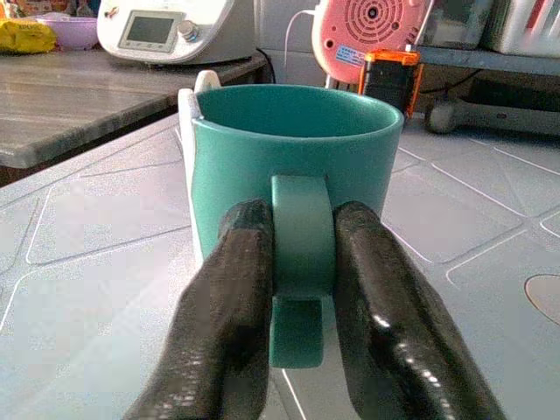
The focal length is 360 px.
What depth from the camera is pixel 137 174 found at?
29.3cm

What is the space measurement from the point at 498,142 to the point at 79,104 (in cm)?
51.5

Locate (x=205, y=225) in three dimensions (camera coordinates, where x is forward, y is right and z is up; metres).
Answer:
(0.129, -0.027, -0.007)

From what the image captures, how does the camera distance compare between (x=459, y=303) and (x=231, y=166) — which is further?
(x=459, y=303)

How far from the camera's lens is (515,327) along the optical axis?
0.548 feet

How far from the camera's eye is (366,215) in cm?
8.5

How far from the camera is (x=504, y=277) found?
0.198m

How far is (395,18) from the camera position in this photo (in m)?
0.446

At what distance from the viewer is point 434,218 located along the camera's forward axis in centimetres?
25.3

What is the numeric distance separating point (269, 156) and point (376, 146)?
3.4cm

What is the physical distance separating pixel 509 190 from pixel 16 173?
1.463 feet

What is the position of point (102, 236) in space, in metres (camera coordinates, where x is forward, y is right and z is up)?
(0.213, -0.107, -0.019)

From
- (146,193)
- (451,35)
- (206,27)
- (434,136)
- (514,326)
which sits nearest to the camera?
(514,326)

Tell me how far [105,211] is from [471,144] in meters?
0.377

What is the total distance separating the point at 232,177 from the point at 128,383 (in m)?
0.089

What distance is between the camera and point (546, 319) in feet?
0.567

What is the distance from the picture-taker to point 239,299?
6.1cm

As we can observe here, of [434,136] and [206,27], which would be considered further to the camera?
[206,27]

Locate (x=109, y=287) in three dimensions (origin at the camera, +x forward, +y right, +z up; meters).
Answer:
(0.175, -0.084, -0.041)

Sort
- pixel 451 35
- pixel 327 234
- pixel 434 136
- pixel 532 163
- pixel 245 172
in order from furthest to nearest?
pixel 451 35
pixel 434 136
pixel 532 163
pixel 245 172
pixel 327 234

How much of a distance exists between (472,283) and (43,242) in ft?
0.794

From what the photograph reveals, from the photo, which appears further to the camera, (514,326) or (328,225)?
(514,326)

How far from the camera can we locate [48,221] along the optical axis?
223 millimetres
